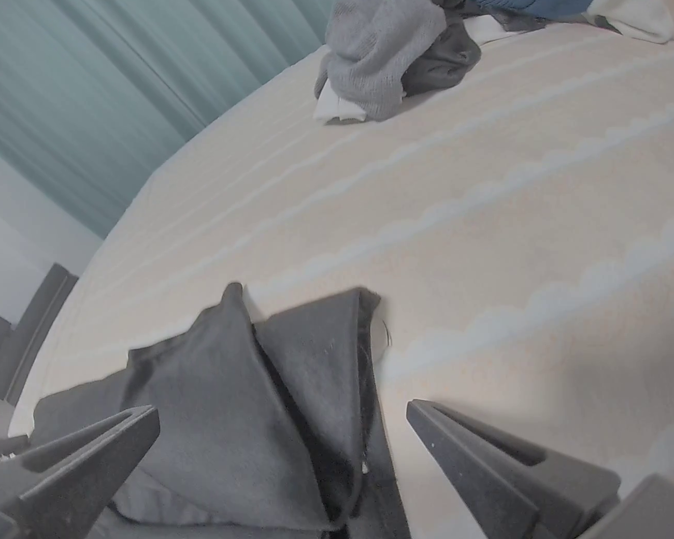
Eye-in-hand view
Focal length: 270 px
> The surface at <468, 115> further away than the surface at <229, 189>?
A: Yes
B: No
B
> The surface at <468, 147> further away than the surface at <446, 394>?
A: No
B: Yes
B
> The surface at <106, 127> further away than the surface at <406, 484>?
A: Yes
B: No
A
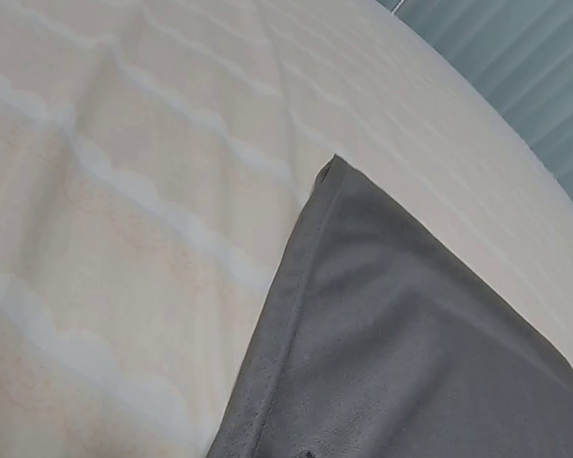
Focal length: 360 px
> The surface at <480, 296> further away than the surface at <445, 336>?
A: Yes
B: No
A
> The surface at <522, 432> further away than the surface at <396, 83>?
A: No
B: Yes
A
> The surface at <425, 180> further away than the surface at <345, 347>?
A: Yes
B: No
A
